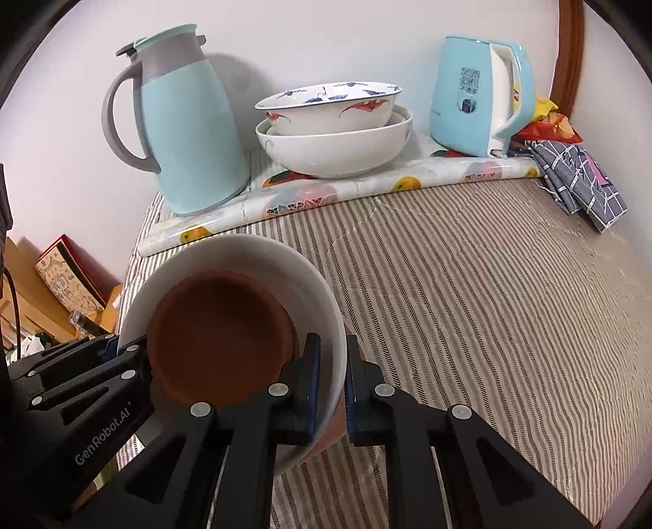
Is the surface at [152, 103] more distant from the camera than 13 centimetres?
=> yes
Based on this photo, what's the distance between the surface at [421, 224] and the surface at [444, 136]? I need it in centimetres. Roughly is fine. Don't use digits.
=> twenty-one centimetres
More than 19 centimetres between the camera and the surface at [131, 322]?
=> no
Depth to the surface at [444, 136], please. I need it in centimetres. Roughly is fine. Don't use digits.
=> thirty-three centimetres
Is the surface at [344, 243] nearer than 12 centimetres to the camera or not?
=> no
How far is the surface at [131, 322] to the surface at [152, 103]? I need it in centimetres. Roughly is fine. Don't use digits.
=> twenty-two centimetres
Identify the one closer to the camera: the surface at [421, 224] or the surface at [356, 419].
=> the surface at [356, 419]
